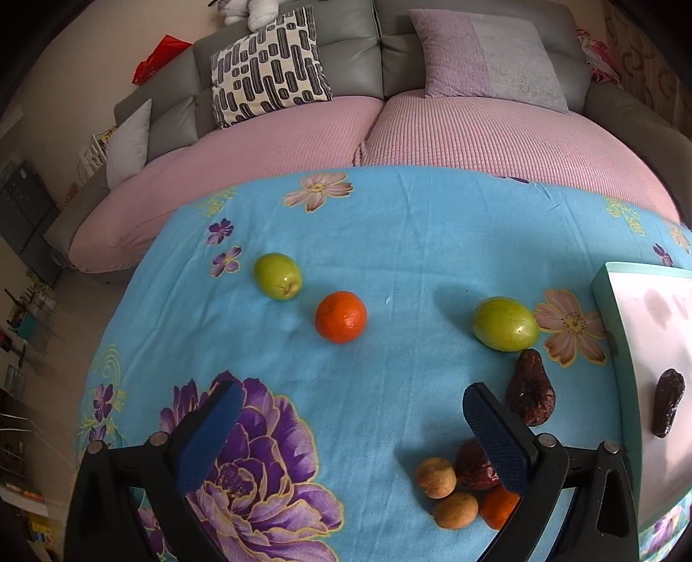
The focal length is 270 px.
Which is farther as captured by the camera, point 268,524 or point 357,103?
point 357,103

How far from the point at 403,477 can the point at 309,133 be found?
0.57 meters

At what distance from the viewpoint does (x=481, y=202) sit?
25.0cm

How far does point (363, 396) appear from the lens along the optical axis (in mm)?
174

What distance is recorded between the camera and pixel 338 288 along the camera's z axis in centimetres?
22.7

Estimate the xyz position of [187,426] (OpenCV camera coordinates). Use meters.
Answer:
(-0.053, 0.040, 0.068)

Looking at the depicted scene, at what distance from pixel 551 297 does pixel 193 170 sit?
2.372ft

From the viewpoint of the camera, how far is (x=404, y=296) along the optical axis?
211mm

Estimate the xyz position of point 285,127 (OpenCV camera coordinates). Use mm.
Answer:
(-151, -412, 502)

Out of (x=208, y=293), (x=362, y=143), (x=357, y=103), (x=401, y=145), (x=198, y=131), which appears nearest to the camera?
(x=208, y=293)

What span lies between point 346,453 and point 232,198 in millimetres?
360

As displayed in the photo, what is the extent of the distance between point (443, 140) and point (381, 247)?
0.880 feet

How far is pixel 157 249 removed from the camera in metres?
0.32

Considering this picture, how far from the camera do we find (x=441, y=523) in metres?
0.11

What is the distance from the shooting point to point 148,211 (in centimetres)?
52.6

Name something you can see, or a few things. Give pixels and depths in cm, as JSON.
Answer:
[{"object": "wrinkled dark dried fruit", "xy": [528, 394], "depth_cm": 12.7}, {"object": "whole orange", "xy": [341, 316], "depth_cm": 18.5}, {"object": "blue floral cloth", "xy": [389, 241], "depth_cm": 24.3}]

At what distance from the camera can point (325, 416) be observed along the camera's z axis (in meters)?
0.17

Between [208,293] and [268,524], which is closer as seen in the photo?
[268,524]
